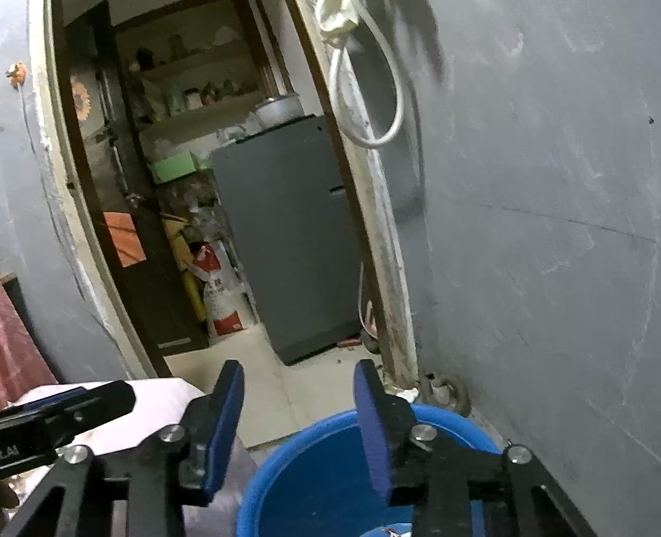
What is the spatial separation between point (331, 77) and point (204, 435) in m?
0.653

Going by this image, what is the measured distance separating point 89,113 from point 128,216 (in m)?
0.598

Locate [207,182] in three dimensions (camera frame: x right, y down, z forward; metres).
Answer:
(-0.683, -0.495, 1.720)

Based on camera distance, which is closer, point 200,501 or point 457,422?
point 200,501

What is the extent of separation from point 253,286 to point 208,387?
1.636 ft

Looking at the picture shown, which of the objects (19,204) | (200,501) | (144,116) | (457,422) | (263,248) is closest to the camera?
(200,501)

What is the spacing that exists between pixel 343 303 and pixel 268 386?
0.426 meters

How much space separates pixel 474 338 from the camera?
75.2 centimetres

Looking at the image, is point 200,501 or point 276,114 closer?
point 200,501

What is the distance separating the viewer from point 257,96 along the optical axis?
179.7 centimetres

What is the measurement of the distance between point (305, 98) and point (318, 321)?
1079 mm

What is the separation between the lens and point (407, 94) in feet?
2.206

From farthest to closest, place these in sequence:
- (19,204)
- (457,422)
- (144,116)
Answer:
(144,116) > (19,204) > (457,422)

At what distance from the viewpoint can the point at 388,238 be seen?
0.823 meters

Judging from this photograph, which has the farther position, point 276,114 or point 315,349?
point 315,349

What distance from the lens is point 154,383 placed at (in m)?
0.367

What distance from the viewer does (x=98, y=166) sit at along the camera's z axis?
1248 millimetres

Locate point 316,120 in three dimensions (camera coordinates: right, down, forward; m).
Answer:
(-0.038, -0.525, 1.086)

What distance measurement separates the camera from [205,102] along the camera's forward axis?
5.665 ft

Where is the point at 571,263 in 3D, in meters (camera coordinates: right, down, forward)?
(0.378, -0.014, 0.412)

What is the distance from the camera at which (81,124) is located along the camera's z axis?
1.162 meters

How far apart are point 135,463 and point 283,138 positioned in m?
1.117

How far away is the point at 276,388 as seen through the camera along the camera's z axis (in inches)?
44.95
